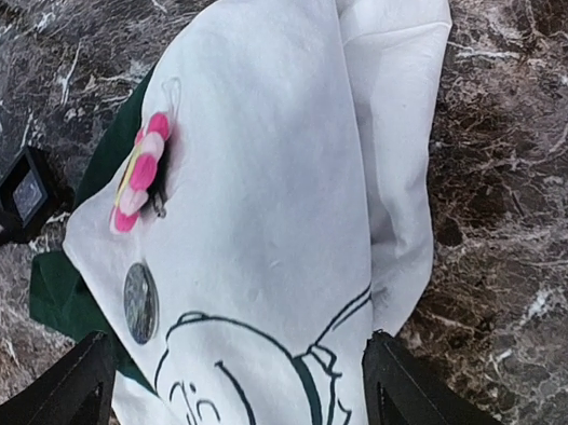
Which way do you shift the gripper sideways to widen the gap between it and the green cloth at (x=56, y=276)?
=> right
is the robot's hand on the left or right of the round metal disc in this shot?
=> right
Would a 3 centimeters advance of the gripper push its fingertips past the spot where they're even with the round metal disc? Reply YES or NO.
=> NO
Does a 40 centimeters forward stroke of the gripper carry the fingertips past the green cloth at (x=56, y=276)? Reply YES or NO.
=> YES
